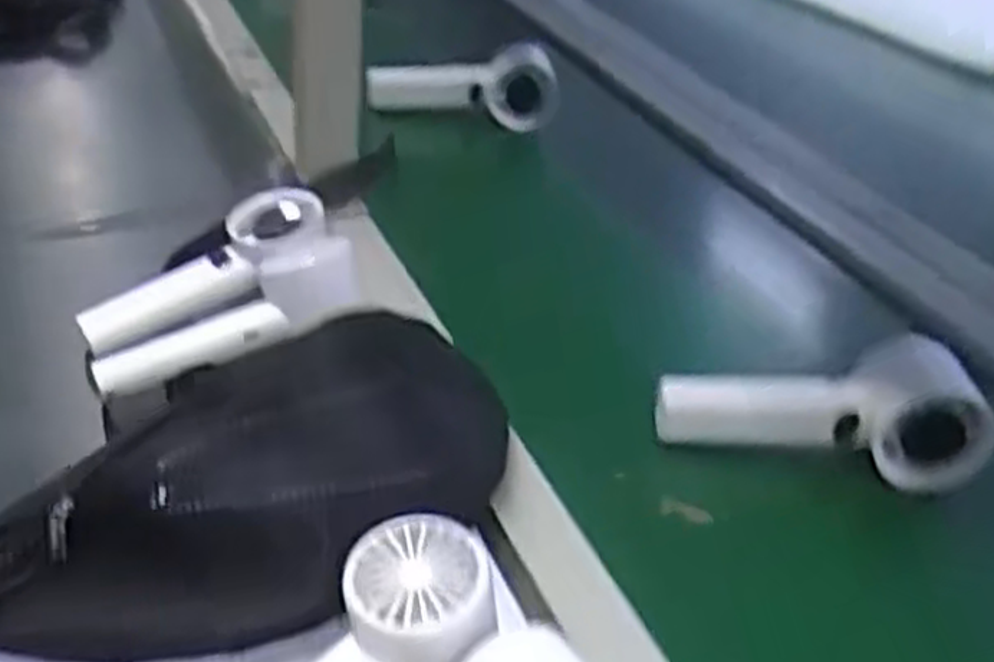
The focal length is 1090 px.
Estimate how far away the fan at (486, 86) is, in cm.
92.9
